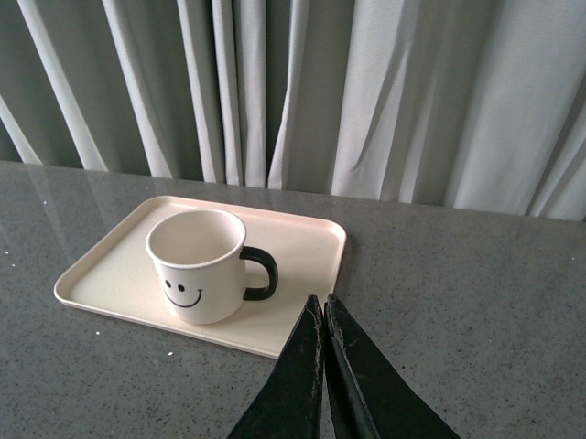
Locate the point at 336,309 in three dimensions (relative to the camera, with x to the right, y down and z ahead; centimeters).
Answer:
(1.1, 2.1, 9.0)

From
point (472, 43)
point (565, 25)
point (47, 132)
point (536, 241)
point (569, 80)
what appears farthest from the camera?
point (47, 132)

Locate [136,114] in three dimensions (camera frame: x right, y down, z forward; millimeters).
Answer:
(-250, -175, 580)

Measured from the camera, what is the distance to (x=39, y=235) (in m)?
0.500

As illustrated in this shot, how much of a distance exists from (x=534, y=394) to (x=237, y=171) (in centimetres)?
47.7

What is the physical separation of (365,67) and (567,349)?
1.224 ft

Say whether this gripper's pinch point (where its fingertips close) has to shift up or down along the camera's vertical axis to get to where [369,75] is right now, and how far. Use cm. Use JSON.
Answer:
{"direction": "up", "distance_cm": 20.5}

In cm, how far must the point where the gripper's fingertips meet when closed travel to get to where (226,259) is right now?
23.7

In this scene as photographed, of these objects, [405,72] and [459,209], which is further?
[459,209]

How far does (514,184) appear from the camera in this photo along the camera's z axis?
50.6cm

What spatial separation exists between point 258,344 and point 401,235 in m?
0.256

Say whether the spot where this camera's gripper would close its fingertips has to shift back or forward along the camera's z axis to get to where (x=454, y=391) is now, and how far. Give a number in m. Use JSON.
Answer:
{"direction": "forward", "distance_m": 0.215}

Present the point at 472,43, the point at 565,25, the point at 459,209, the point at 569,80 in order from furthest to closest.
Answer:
the point at 459,209
the point at 472,43
the point at 569,80
the point at 565,25

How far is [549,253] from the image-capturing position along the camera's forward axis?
47.0 cm

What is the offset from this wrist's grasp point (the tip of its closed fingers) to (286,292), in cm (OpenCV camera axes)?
(-1.6, 5.5, 31.1)

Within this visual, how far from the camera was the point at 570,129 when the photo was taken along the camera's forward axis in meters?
0.448

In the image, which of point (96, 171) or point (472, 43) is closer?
point (472, 43)

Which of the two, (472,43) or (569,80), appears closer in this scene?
(569,80)

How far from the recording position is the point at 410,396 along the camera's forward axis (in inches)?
2.53

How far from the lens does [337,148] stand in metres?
0.550

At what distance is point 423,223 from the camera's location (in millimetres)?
527

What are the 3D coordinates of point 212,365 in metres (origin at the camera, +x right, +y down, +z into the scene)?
(-0.075, 0.132, 0.337)

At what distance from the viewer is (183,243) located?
1.285 feet

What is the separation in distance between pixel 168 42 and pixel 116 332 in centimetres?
41.2

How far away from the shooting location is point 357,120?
19.38 inches

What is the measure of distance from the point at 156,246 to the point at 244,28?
300 mm

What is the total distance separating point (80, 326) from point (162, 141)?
0.331 metres
